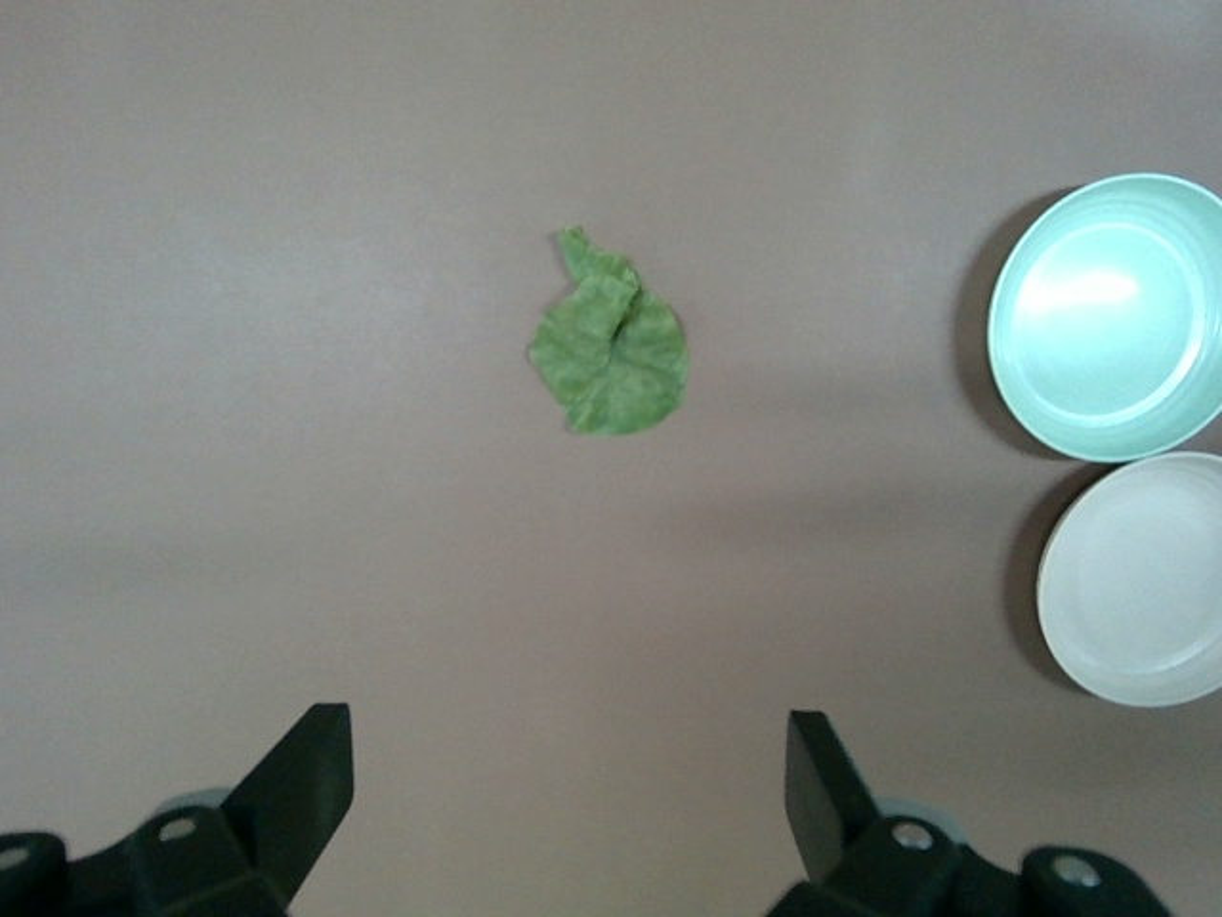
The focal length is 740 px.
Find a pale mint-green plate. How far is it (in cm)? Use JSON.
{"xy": [1104, 316], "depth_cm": 53.5}
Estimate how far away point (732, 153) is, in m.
0.51
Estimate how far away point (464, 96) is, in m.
0.50
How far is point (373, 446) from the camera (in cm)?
53.4
